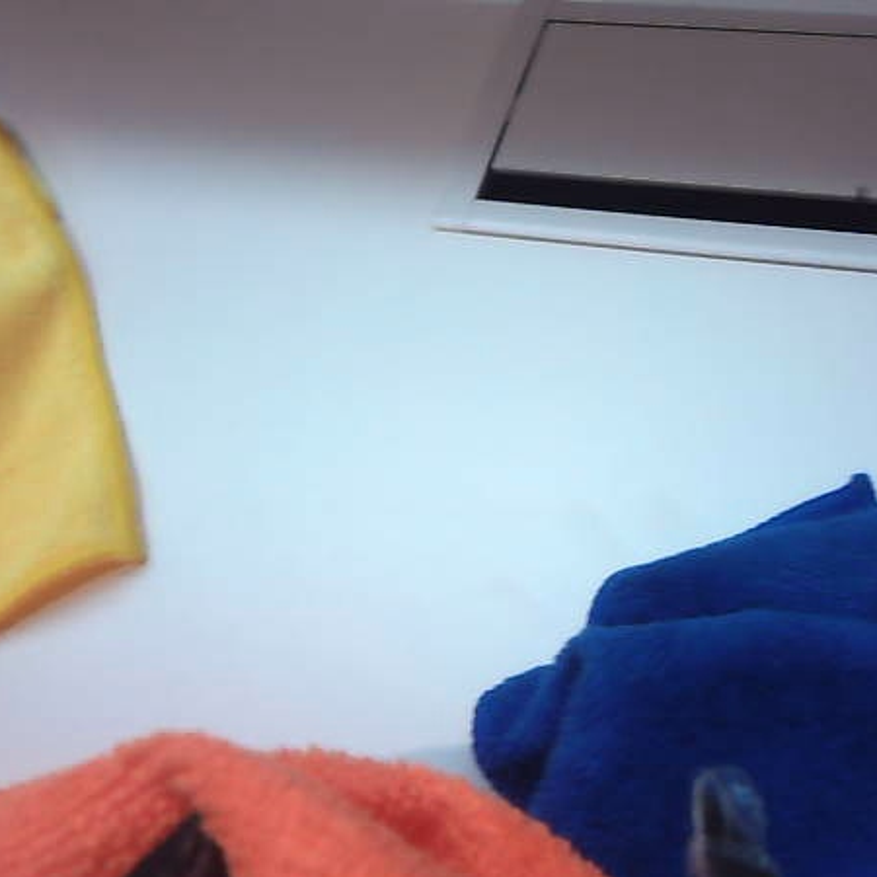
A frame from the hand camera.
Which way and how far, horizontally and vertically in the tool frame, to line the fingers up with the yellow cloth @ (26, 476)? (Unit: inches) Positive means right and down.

[-5.5, 2.0]

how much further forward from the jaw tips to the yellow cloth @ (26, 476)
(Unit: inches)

5.7

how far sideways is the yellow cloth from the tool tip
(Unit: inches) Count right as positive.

-5.5

